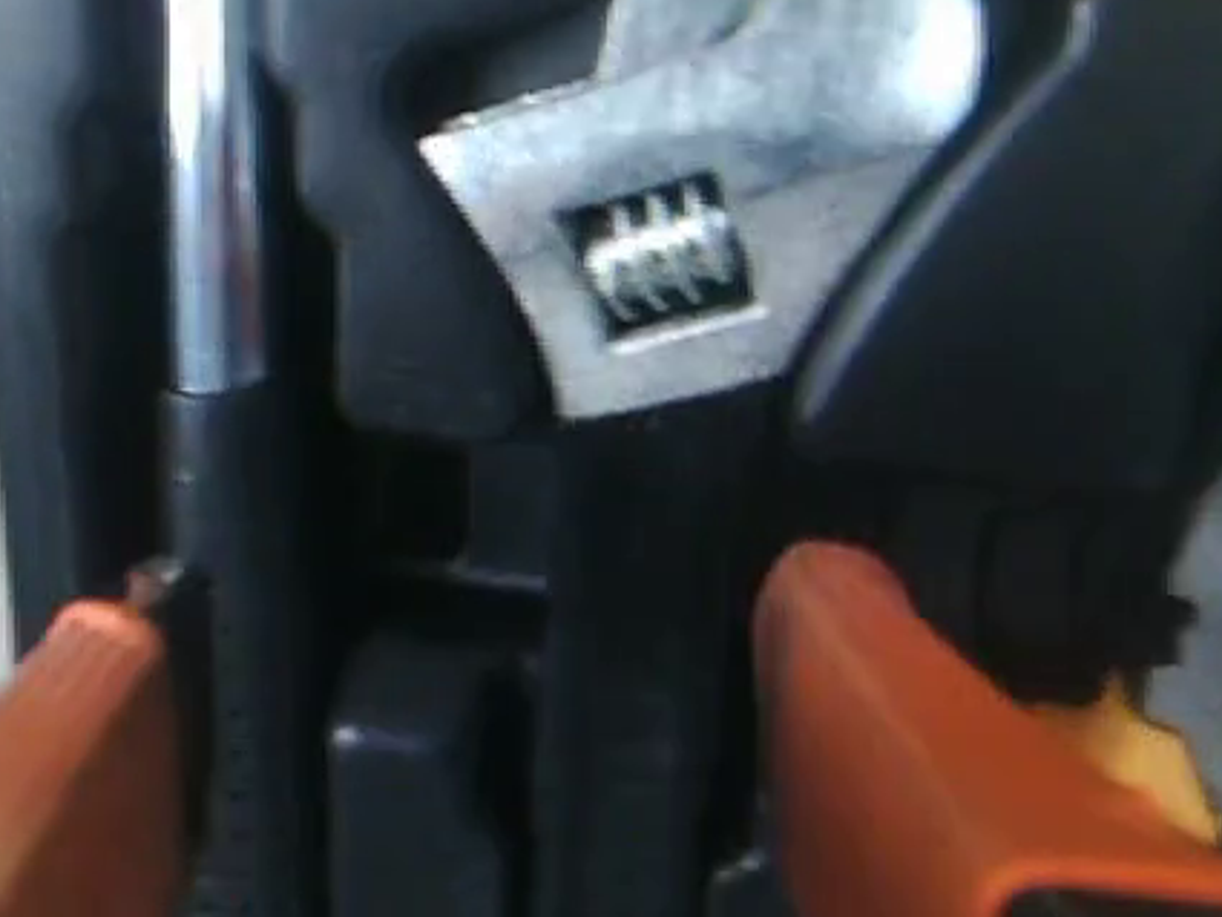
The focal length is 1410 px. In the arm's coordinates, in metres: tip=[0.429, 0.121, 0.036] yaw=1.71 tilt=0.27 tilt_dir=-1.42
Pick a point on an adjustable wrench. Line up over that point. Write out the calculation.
Adjustable wrench: pixel (708, 228)
Going straight down, the gripper lands at: (563, 511)
Offset right in the image: about 0.013 m
Offset up in the image: about 0.033 m
Image right, in the arm's axes = (cos(yaw), sin(yaw)) = (cos(1.71), sin(1.71)) = (-0.139, 0.990)
Image up, in the arm's axes = (-sin(yaw), cos(yaw)) = (-0.990, -0.139)
Move = offset right * image right + offset up * image up = 0.013 * (-0.139, 0.990) + 0.033 * (-0.990, -0.139) = (-0.034, 0.008) m
Target = tip + move = (0.429, 0.121) + (-0.034, 0.008) = (0.395, 0.129) m
Distance to move = sqrt((-0.034)^2 + 0.008^2) = 0.035 m
Lined up before the move (within 0.02 m)? 0.035 >= 0.02, so no
